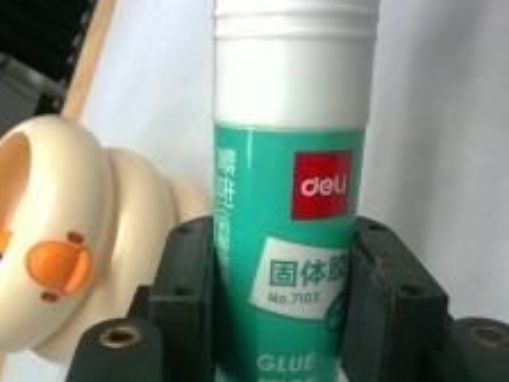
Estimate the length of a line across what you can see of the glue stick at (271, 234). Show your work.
Physical size: about 2.5 cm
Opposite edges: (214, 234), (353, 234)
Size in the image = 353 - 214 = 139 px
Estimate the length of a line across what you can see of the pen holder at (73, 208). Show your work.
Physical size: about 9.7 cm
Opposite edges: (5, 351), (117, 147)
Size in the image = sqrt((117 - 5)^2 + (351 - 147)^2) = 233 px
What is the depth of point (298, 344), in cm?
9.0
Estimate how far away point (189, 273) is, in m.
0.083
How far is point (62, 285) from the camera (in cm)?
17.4
